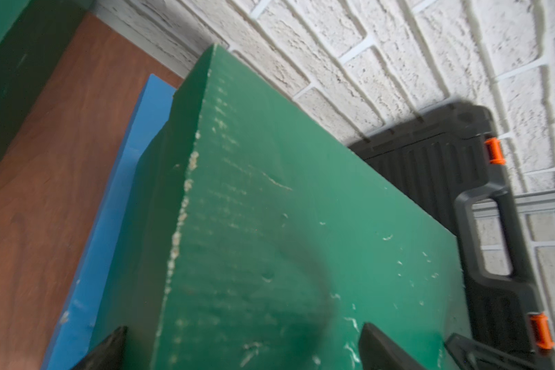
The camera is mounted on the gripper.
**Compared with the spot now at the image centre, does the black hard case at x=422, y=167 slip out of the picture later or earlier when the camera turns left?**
earlier

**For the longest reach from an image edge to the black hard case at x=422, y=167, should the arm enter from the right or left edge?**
left

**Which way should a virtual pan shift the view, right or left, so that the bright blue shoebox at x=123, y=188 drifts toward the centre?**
left

